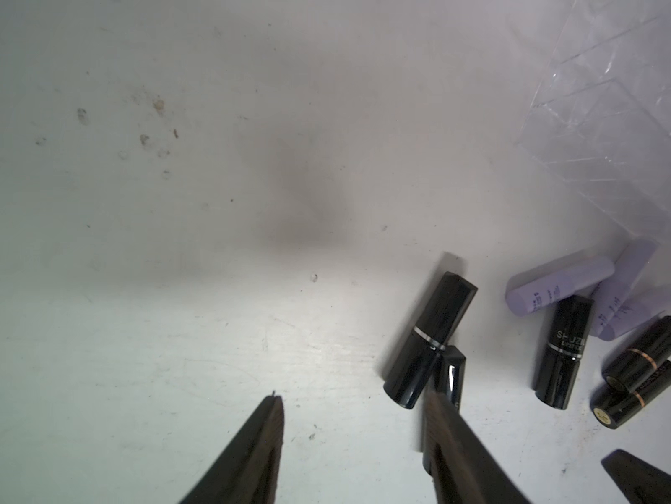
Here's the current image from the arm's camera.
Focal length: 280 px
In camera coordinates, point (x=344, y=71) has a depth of 13cm.
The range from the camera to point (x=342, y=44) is 13cm.
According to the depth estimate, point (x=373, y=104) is 14cm from the camera.
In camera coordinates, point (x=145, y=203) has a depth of 13cm.
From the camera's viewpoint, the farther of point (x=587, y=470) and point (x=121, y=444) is point (x=587, y=470).
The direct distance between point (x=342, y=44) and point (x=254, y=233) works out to 9cm.
